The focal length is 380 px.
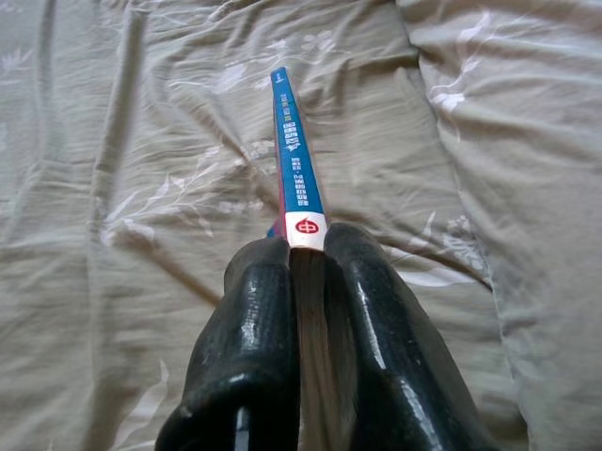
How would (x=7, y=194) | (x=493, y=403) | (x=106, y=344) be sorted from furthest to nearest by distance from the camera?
(x=7, y=194) → (x=106, y=344) → (x=493, y=403)

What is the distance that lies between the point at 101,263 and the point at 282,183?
0.317m

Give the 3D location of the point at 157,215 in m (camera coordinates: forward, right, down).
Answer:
(0.389, -0.145, -0.007)

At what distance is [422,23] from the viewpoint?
1.381 feet

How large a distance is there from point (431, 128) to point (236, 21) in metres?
0.344

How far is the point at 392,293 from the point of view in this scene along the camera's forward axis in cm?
6.6

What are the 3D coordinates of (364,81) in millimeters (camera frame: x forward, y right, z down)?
(463, 83, -174)

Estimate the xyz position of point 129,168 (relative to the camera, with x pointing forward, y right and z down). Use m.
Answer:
(0.436, -0.196, -0.062)

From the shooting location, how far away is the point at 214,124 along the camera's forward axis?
1.488 feet

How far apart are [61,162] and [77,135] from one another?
4.3cm

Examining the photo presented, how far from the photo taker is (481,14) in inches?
13.95

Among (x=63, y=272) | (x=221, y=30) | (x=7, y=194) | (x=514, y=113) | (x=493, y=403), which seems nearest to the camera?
(x=493, y=403)

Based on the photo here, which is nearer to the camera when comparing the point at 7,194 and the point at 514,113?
the point at 514,113

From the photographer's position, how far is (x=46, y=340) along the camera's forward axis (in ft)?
1.126

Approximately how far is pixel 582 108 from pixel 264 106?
315 mm

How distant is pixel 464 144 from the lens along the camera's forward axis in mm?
329

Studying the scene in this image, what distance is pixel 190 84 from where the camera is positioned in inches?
19.76

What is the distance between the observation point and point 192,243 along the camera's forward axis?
1.211 ft

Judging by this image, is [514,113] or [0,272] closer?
[514,113]

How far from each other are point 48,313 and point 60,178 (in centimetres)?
17.0

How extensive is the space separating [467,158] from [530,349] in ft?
0.529

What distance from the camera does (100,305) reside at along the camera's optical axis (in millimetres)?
350
